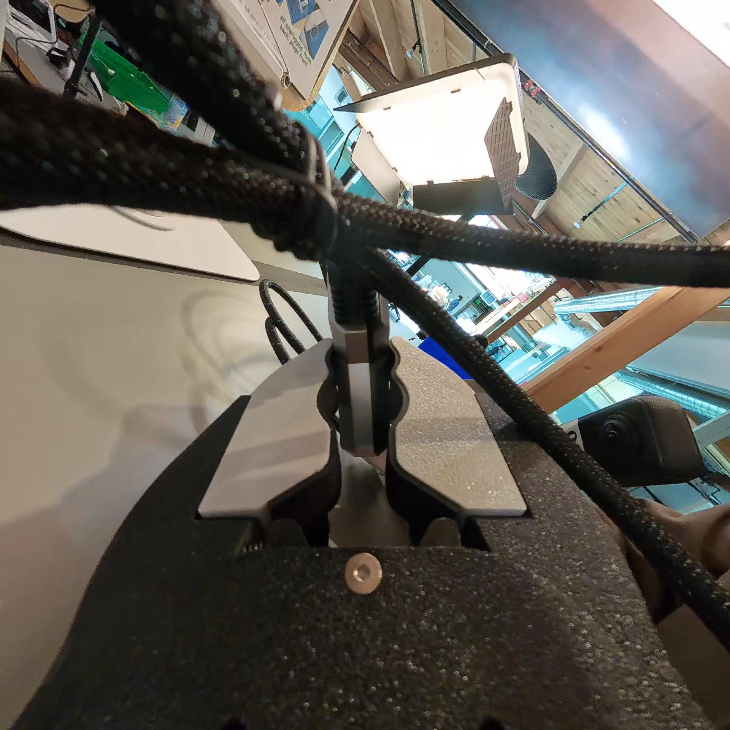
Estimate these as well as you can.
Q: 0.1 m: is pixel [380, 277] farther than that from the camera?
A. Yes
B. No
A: B
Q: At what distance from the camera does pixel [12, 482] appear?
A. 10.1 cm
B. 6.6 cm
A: A
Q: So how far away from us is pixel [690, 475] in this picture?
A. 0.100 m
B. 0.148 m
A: B
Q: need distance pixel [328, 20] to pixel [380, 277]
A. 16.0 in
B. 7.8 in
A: A
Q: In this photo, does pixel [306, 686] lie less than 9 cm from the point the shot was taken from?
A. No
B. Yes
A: B
